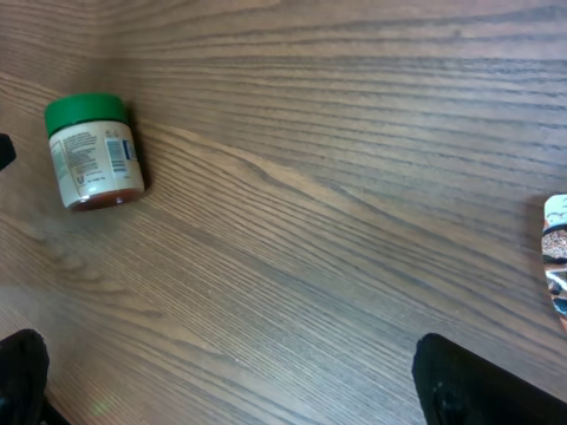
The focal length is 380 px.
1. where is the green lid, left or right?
left
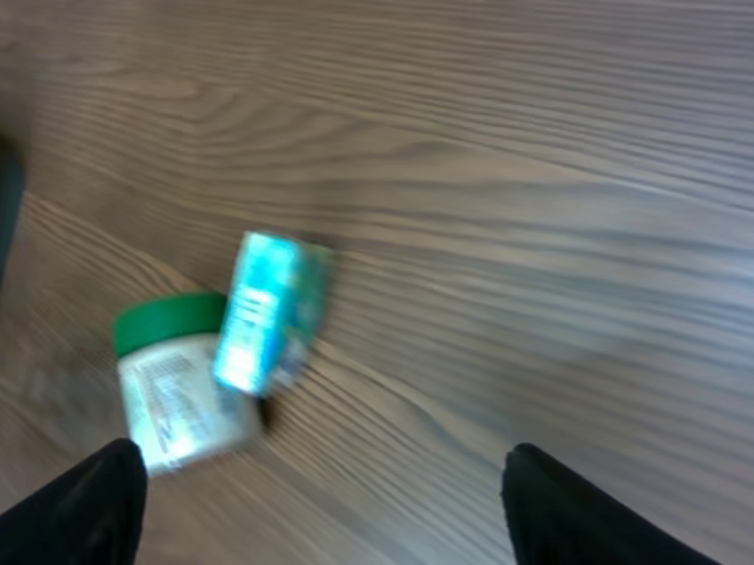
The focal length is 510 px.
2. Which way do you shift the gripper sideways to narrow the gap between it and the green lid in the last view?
left
